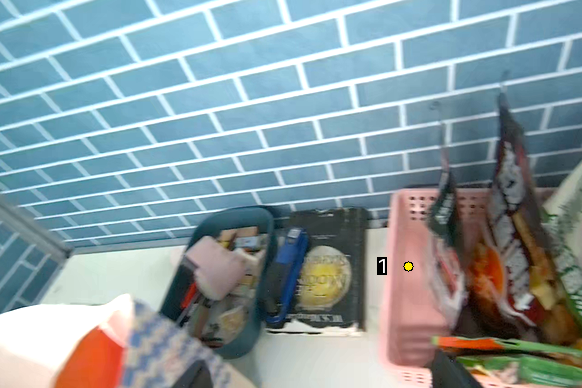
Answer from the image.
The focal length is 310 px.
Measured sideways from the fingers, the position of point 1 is 14.9 centimetres right.
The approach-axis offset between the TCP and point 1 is 33.6 centimetres.
